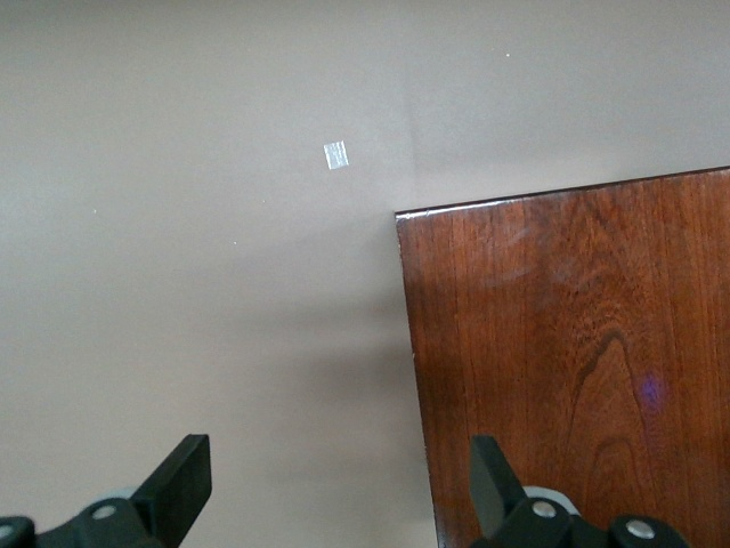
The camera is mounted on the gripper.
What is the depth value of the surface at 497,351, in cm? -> Approximately 34 cm
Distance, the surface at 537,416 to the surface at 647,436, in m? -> Approximately 0.09 m
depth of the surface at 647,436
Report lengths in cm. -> Approximately 35 cm
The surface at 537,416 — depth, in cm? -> Approximately 35 cm
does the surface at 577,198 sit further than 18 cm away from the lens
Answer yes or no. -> Yes
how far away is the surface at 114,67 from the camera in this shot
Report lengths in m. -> Approximately 0.52 m
